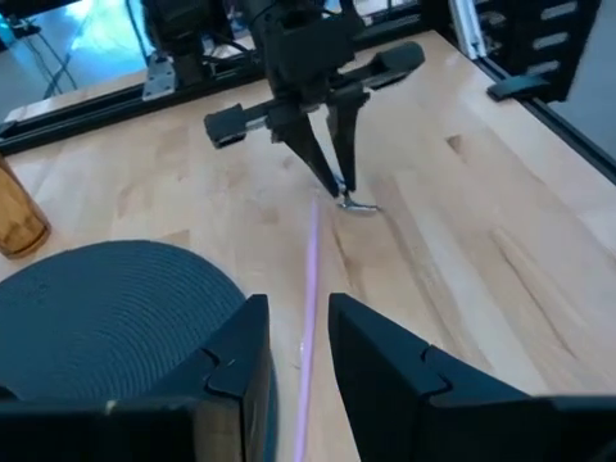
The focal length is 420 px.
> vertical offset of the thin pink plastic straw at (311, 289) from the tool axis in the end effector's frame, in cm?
Down 10.6 cm.
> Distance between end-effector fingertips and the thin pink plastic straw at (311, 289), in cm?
About 24.3 cm.
